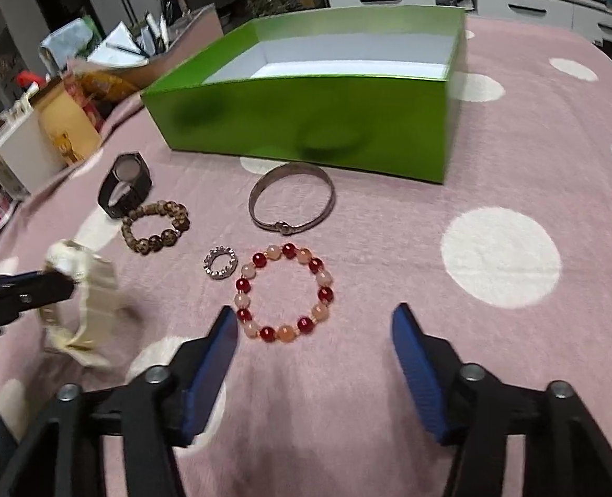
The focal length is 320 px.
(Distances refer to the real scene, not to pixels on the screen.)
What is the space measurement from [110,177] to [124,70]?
0.285 m

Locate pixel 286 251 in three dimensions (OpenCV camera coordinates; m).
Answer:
(-0.011, 0.002, 0.188)

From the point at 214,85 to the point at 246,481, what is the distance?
248 millimetres

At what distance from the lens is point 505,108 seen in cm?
23.0

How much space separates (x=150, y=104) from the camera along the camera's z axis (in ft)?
0.855

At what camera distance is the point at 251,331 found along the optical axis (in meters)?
0.165

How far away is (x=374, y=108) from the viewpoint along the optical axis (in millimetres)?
171

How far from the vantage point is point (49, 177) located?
0.391 m

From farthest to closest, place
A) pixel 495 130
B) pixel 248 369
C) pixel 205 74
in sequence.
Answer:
pixel 205 74 > pixel 495 130 > pixel 248 369

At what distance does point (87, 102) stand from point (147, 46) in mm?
145

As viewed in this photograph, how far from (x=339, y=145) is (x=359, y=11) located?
0.694 ft

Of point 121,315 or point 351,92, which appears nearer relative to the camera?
point 351,92

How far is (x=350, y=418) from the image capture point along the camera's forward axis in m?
0.128

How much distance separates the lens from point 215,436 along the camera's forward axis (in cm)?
13.5

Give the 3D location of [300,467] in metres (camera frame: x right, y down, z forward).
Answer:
(-0.003, 0.097, 0.118)

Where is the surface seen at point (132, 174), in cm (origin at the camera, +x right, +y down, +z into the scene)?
(-18.2, -7.5, 29.6)

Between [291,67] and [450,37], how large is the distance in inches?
8.10

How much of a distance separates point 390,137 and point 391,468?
178 millimetres

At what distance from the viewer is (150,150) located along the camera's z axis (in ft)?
1.092

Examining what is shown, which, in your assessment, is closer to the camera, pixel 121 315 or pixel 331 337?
pixel 331 337

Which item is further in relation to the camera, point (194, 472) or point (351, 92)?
point (351, 92)

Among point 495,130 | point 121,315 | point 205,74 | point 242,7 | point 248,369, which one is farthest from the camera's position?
point 242,7

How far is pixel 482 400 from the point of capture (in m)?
0.063
